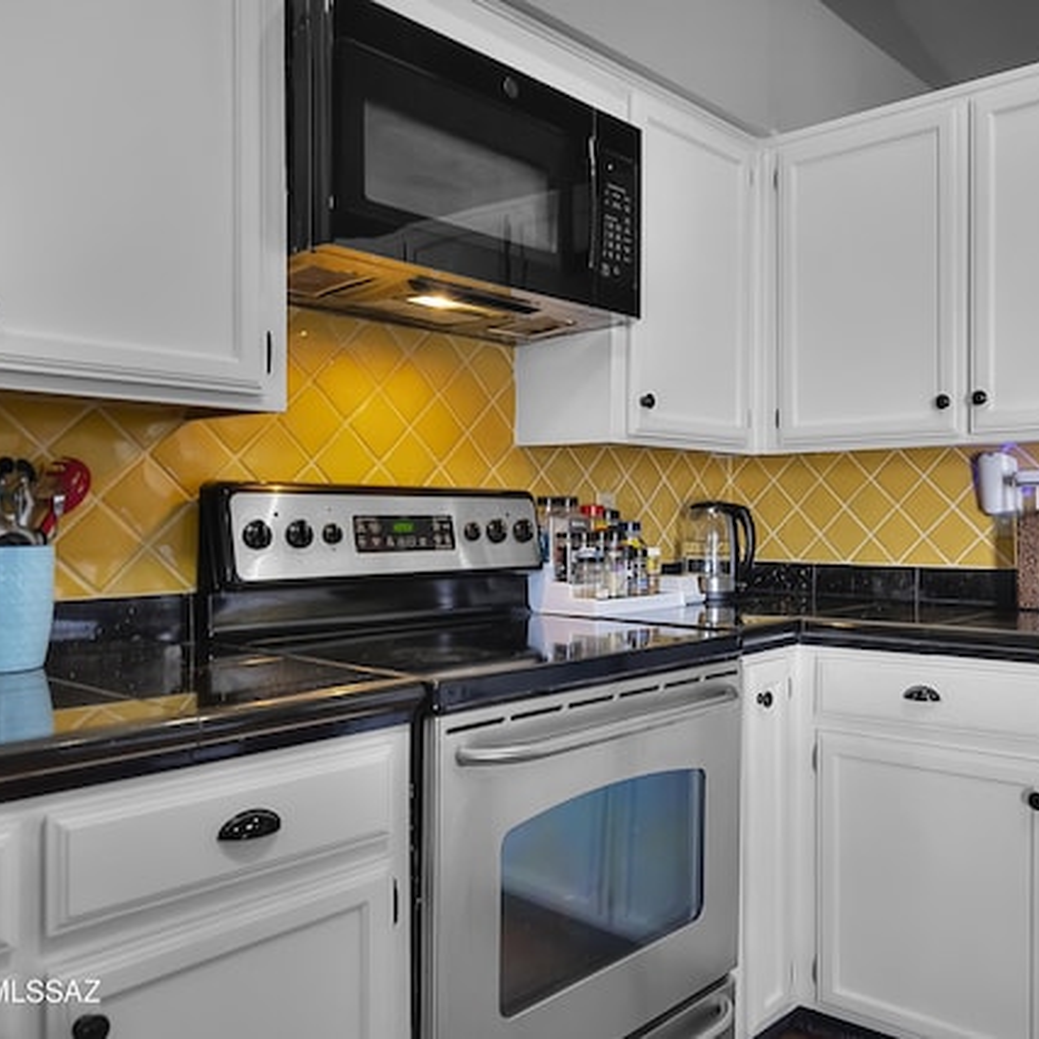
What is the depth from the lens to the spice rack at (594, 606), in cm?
224.4
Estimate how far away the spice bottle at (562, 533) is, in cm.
232.0
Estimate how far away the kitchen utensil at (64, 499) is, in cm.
157.1
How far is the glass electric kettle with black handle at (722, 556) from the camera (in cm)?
270.9
